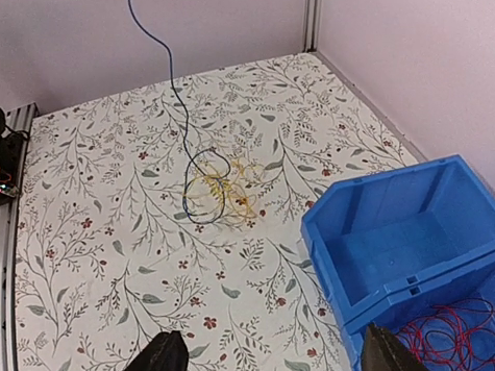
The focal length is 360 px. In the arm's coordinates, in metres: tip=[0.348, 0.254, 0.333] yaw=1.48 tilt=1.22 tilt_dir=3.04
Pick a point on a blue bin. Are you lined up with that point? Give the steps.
Blue bin: pixel (382, 232)
Going straight down, the gripper lands: below the image
Gap right in the image ≈ 0.175 m
Gap up in the image ≈ 0.250 m
Image right, in the arm's axes = (cos(yaw), sin(yaw)) = (cos(1.48), sin(1.48)) = (0.091, 0.996)
Image up, in the arm's axes = (-sin(yaw), cos(yaw)) = (-0.996, 0.091)
Move = gap right · image right + gap up · image up = 0.175 · (0.091, 0.996) + 0.250 · (-0.996, 0.091) = (-0.233, 0.197) m
Target = tip + move = (0.348, 0.254) + (-0.233, 0.197) = (0.115, 0.451) m
Distance to move = √((-0.233)² + 0.197²) = 0.305 m
Lined up (within 0.02 m)? 0.305 ≥ 0.02, so no
